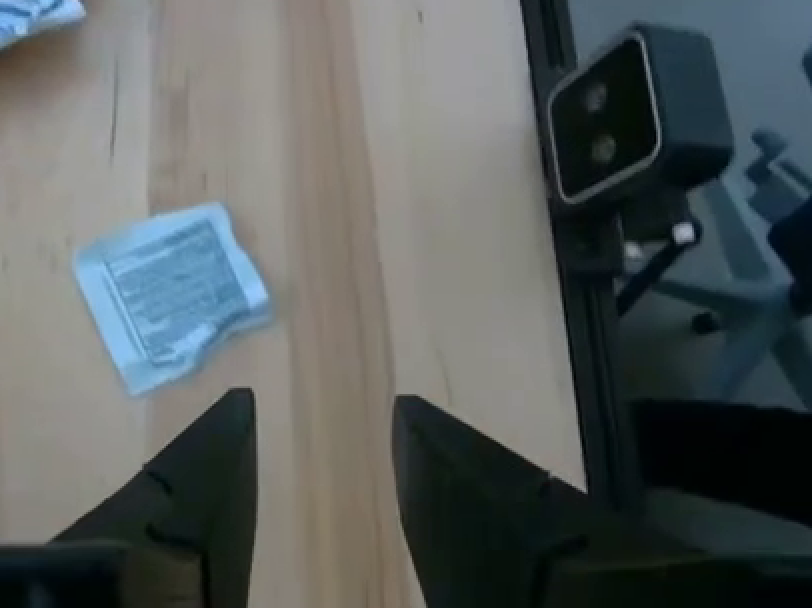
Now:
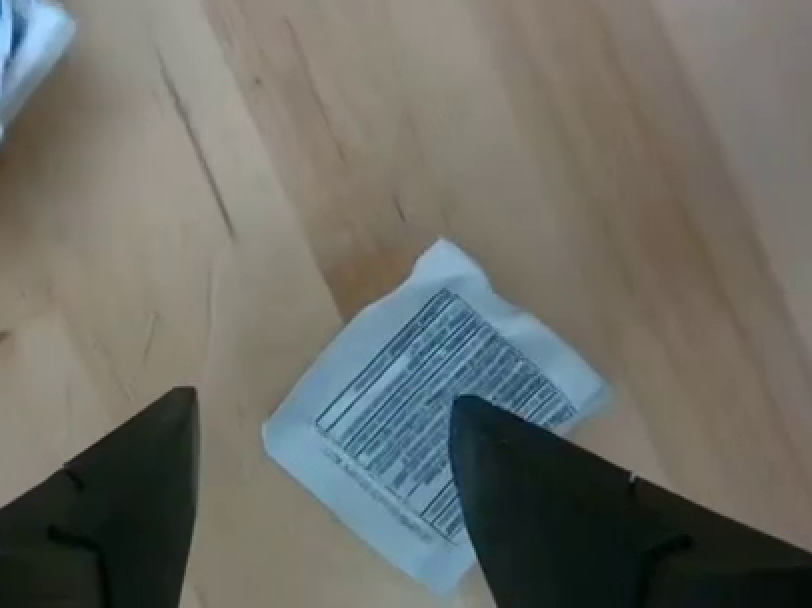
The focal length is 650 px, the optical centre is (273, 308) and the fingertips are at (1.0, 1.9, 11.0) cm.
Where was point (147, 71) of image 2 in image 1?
[107, 61]
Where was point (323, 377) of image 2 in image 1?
[122, 241]
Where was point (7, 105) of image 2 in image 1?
[33, 25]
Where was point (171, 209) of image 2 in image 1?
[85, 127]
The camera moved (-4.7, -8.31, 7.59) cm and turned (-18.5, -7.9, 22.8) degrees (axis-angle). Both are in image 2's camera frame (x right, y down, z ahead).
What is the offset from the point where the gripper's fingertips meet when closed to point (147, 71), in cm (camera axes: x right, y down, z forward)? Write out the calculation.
Match in image 1: (107, 61)
Lens distortion: small
With the camera's turn undone = (107, 61) rotated by (18.5, 7.9, -22.8) degrees = (40, -115)
Parallax in y = -115 - 71 = -186 px
Pixels from centre = -115 - 308 = -423 px
Depth = (focal length * move down - pixels from centre * move ahead) / parallax = (650 * (-8.31) - (-423) * 7.59) / (-186) = (-5401.5 - (-3210.57)) / (-186) = -2190.93 / (-186) = 11.8 cm
Right of the camera = (x - centre x) * depth / focal length = (147 - 273) * 11.8 / 650 = -2.3 cm
Down from the camera = (y - centre y) * depth / focal length = (71 - 308) * 11.8 / 650 = -4.3 cm
From the fingertips = (right, down, depth) - fingertips = (-2.3, -4.3, 11.8) - (1.0, 1.9, 11.0) = (-3.3, -6.2, 0.8) cm
Between the fingers? no
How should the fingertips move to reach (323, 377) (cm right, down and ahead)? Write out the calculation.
Match in image 1: (122, 241)
Lens distortion: small
With the camera's turn undone = (122, 241) rotated by (18.5, 7.9, -22.8) degrees = (147, 76)
Parallax in y = 76 - 377 = -301 px
Pixels from centre = 76 - 308 = -232 px
Depth = (focal length * move down - pixels from centre * move ahead) / parallax = (650 * (-8.31) - (-232) * 7.59) / (-301) = (-5401.5 - (-1760.88)) / (-301) = -3640.62 / (-301) = 12.1 cm
Right of the camera = (x - centre x) * depth / focal length = (323 - 273) * 12.1 / 650 = 0.9 cm
Down from the camera = (y - centre y) * depth / focal length = (377 - 308) * 12.1 / 650 = 1.3 cm
From the fingertips = (right, down, depth) - fingertips = (0.9, 1.3, 12.1) - (1.0, 1.9, 11.0) = (-0.1, -0.6, 1.1) cm
Between the fingers? maybe
